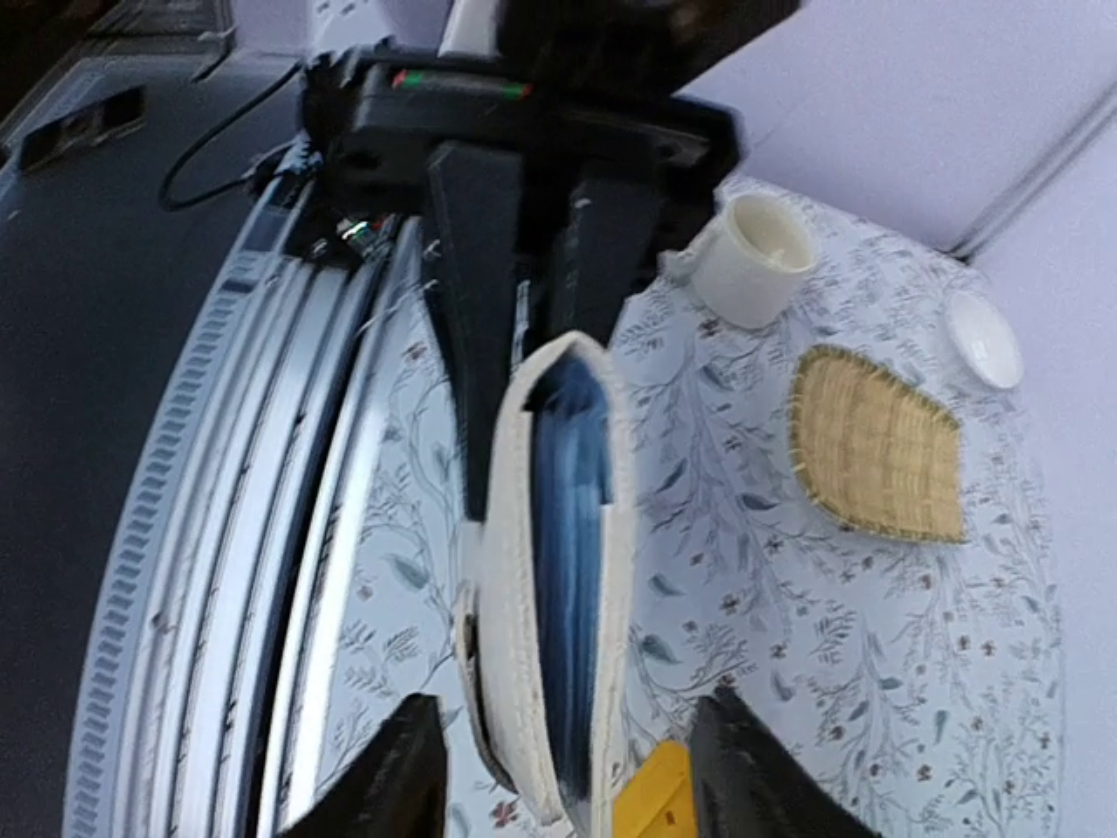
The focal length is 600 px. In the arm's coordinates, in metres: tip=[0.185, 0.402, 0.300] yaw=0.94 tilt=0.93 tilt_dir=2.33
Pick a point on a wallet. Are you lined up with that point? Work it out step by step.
Wallet: at (545, 603)
Where the gripper would land if lowered straight down: (568, 720)
Offset right in the picture ≈ -0.008 m
Offset up in the picture ≈ 0.018 m
Picture right, in the arm's axes = (cos(yaw), sin(yaw)) = (cos(0.94), sin(0.94)) = (0.590, 0.808)
Picture up, in the arm's axes = (-sin(yaw), cos(yaw)) = (-0.808, 0.590)
Move = offset right · picture right + offset up · picture up = -0.008 · (0.590, 0.808) + 0.018 · (-0.808, 0.590) = (-0.019, 0.004) m
Goal = tip + move = (0.185, 0.402) + (-0.019, 0.004) = (0.166, 0.406) m
Distance to move = √((-0.019)² + 0.004²) = 0.019 m
Lined up (within 0.02 m)? 0.019 < 0.02, so yes
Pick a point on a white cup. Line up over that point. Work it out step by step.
White cup: at (739, 262)
Where the gripper would land if lowered straight down: (568, 720)
Offset right in the picture ≈ 0.199 m
Offset up in the picture ≈ 0.320 m
Picture right, in the arm's axes = (cos(yaw), sin(yaw)) = (cos(0.94), sin(0.94)) = (0.590, 0.808)
Picture up, in the arm's axes = (-sin(yaw), cos(yaw)) = (-0.808, 0.590)
Move = offset right · picture right + offset up · picture up = 0.199 · (0.590, 0.808) + 0.320 · (-0.808, 0.590) = (-0.141, 0.350) m
Goal = tip + move = (0.185, 0.402) + (-0.141, 0.350) = (0.044, 0.752) m
Distance to move = √((-0.141)² + 0.350²) = 0.377 m
Lined up before moving (within 0.02 m)? 0.377 ≥ 0.02, so no
